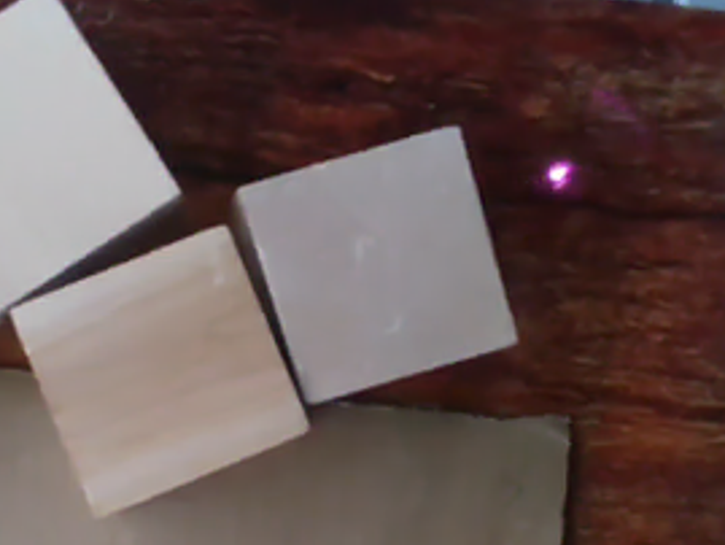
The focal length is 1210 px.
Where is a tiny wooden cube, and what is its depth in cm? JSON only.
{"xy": [149, 346], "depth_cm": 31.3}
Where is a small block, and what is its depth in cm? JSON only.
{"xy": [365, 233], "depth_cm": 31.4}
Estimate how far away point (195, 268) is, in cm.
31.2
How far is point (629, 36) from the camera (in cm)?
37.3
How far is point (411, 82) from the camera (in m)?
0.370
